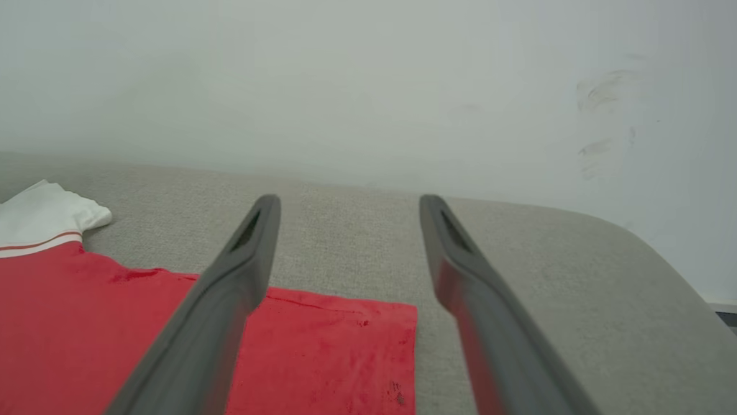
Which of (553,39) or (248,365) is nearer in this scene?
(248,365)

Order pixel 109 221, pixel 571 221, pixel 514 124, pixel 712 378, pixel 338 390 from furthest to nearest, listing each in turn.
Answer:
pixel 514 124
pixel 571 221
pixel 109 221
pixel 712 378
pixel 338 390

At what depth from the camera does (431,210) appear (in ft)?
0.326

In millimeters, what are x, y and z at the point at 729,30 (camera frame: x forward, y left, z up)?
(463, -487, 237)

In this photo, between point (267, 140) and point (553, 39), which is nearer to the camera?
point (553, 39)

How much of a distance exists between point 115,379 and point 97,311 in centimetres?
6.3

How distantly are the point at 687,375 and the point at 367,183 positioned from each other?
461 millimetres

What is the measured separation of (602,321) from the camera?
29.5 cm

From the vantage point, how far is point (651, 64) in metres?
0.494

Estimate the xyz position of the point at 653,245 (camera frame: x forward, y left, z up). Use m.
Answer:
(0.657, -0.511, -0.068)

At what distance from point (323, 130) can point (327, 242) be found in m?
0.296

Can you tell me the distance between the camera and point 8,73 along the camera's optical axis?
0.567 meters

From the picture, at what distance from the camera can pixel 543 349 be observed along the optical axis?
6.7 cm

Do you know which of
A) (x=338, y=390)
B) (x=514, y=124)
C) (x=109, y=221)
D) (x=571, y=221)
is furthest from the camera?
(x=514, y=124)

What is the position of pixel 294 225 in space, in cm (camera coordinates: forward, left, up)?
(35.1, 7.5, -1.7)

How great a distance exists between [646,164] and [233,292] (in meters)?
0.692

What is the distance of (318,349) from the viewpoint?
0.237 m

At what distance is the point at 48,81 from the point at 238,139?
368mm

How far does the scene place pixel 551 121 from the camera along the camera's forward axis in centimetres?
54.9

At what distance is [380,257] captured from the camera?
0.325 meters

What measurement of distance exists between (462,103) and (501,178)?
5.89 inches

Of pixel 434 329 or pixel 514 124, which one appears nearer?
pixel 434 329

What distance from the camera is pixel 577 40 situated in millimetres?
485
